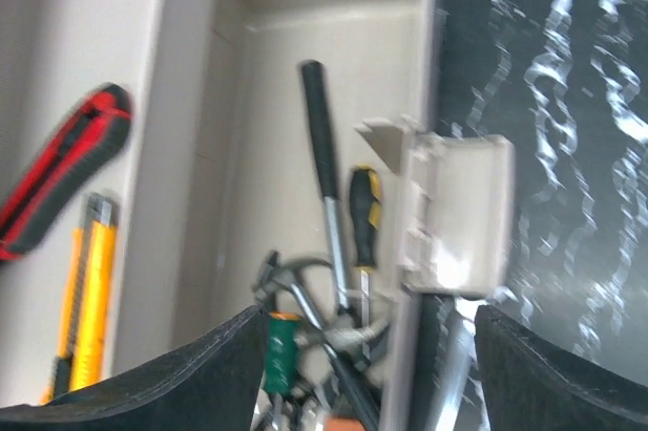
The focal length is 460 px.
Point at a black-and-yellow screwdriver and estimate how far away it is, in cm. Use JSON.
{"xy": [363, 201], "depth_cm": 35.3}
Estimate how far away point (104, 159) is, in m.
0.29
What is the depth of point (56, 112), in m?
0.32
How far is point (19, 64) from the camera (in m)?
0.32
